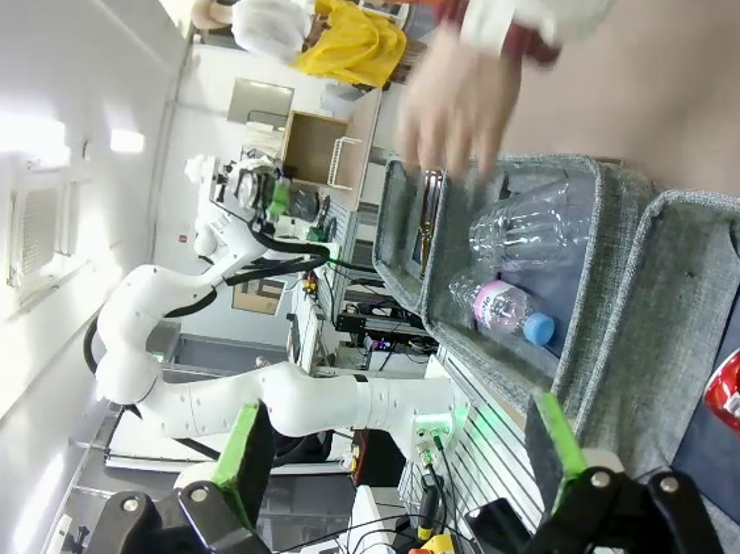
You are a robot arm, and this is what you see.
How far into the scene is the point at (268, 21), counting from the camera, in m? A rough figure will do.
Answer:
~1.99 meters.
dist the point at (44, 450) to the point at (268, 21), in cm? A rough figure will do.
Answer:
~306 centimeters.
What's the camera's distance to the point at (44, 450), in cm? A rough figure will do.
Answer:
~263 centimeters.
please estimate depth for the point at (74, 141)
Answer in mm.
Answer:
~2629 millimeters.
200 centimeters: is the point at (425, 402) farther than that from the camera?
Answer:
Nope.
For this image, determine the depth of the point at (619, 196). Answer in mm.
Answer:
~319 millimeters.
